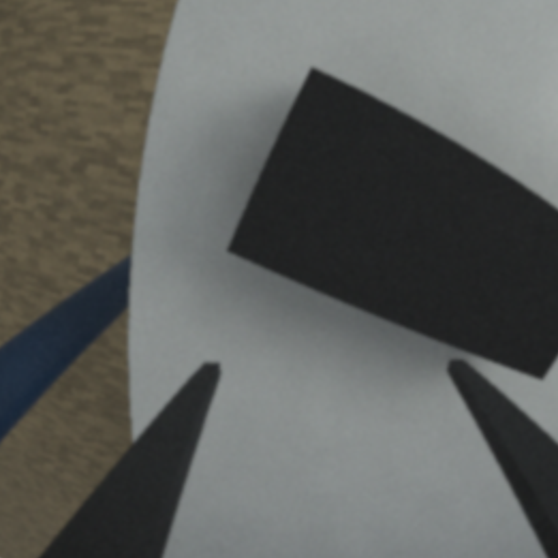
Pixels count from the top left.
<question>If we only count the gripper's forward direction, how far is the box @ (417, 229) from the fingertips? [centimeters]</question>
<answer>Close to 8.4 cm.</answer>
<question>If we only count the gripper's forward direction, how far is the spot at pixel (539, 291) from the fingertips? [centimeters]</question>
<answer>Close to 8.4 cm.</answer>
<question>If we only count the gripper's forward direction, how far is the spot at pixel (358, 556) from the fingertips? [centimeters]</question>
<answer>Close to 14.0 cm.</answer>
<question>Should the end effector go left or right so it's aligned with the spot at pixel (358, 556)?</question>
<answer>Right, judging by the image.</answer>
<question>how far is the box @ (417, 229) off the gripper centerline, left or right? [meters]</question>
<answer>0.048 m right, approximately.</answer>
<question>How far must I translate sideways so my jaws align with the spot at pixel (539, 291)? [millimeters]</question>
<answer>It's 133 mm right.</answer>
